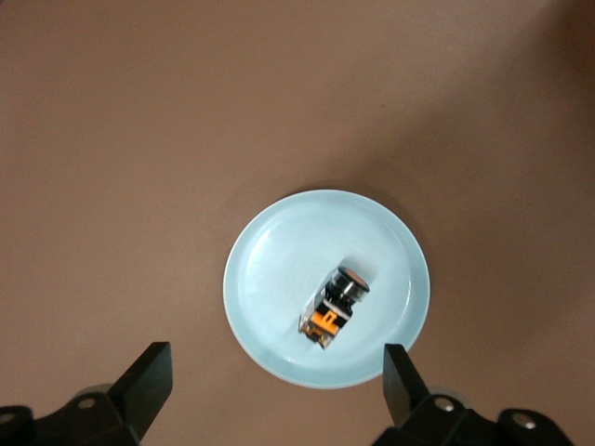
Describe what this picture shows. A small clear bottle with a black and orange label lies on a round light blue plate on a brown surface, with two black gripper fingers at the bottom edge.
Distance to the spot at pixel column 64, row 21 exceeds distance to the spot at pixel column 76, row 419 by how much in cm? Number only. 21.5
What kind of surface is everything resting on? It is a plain, smooth brown surface.
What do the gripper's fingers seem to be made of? They look like black plastic or metal, with metal screws.
